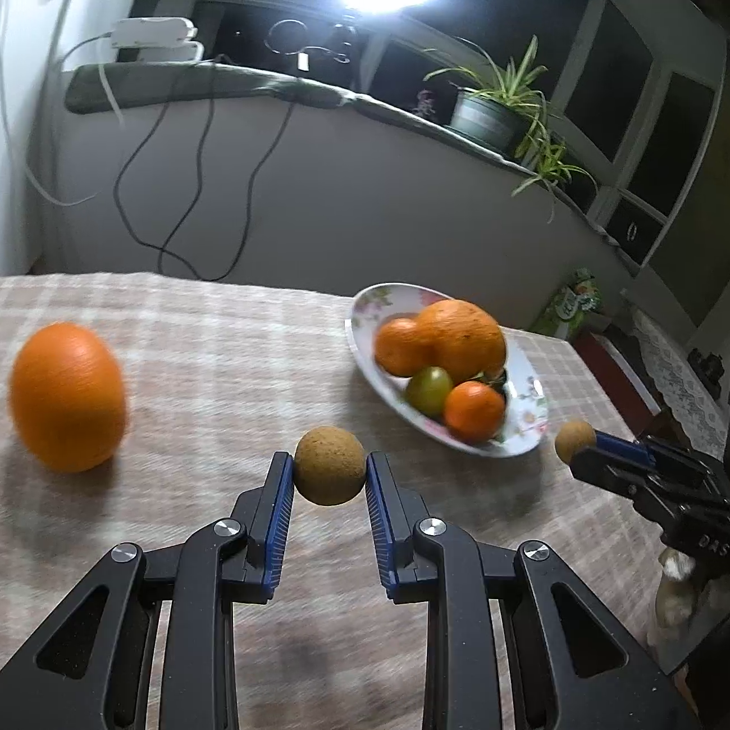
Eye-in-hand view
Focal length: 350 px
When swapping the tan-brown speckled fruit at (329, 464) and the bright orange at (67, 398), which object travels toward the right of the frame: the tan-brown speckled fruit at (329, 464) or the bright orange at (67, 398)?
the bright orange
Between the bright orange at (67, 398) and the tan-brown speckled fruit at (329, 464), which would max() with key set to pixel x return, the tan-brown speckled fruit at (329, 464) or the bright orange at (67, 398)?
the tan-brown speckled fruit
